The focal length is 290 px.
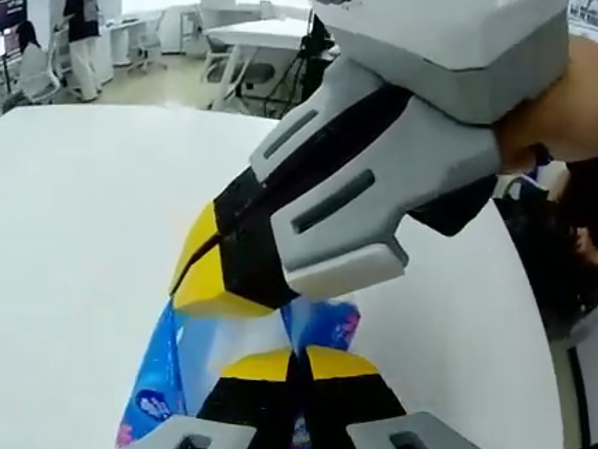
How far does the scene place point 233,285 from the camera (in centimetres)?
8.7

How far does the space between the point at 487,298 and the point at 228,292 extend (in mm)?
254

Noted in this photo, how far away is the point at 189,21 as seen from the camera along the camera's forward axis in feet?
11.379

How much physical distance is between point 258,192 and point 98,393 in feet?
0.573

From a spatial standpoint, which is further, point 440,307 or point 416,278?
point 416,278

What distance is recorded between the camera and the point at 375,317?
212 millimetres

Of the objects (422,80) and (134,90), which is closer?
(422,80)

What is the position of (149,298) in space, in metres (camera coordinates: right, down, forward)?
(-0.114, 0.057, 0.198)

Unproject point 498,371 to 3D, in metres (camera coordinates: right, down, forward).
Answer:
(0.163, 0.122, 0.176)

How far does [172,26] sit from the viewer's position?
3506mm

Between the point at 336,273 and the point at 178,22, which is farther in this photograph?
the point at 178,22

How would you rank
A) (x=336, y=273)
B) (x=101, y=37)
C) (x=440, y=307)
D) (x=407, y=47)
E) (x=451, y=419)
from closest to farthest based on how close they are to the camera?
1. (x=407, y=47)
2. (x=336, y=273)
3. (x=451, y=419)
4. (x=440, y=307)
5. (x=101, y=37)

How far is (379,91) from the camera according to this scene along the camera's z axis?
91mm

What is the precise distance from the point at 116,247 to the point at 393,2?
266 mm

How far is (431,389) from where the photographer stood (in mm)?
169

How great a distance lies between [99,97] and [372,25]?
148.37 inches

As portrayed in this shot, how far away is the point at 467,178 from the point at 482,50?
32 millimetres

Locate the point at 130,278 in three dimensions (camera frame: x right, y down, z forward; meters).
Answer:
(-0.137, 0.045, 0.206)

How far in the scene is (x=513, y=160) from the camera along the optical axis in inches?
2.84

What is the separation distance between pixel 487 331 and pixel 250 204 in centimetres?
23.3

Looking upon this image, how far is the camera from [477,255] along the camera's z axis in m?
0.274

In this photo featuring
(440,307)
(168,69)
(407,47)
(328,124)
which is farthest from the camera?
(168,69)

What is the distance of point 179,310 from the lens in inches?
4.28
